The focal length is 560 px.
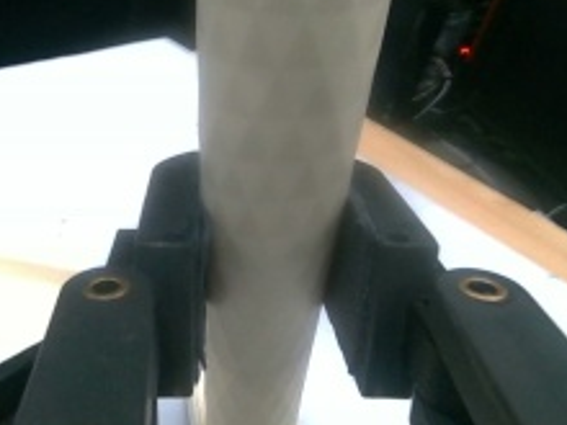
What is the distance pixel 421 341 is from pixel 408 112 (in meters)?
1.879

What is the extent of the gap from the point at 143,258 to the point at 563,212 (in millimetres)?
1853

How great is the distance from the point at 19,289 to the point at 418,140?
72.60 inches

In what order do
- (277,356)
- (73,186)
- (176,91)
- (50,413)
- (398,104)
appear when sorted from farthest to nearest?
(398,104) > (176,91) > (73,186) > (277,356) > (50,413)

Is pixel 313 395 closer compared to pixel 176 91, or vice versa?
pixel 313 395

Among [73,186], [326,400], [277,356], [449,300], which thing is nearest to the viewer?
[449,300]

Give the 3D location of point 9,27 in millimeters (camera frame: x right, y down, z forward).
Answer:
(-512, -347, 976)

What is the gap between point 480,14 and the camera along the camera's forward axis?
6.227 feet

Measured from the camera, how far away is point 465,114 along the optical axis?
2069mm

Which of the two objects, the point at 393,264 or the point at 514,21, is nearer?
the point at 393,264

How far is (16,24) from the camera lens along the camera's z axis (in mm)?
988

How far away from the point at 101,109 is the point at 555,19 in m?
1.680

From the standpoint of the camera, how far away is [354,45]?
0.225 ft

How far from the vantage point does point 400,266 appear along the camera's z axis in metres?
0.079

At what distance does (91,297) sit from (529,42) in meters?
1.978

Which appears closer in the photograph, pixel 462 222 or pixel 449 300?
pixel 449 300

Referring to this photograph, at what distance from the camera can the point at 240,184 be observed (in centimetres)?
7.9

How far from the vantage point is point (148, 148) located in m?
0.386

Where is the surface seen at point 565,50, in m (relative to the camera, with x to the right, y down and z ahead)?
(0.814, -0.475, 1.711)

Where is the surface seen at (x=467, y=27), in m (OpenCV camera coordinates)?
(0.600, -0.614, 1.898)

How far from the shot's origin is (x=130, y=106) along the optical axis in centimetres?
42.6

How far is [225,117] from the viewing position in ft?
0.243

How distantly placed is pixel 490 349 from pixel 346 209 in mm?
33
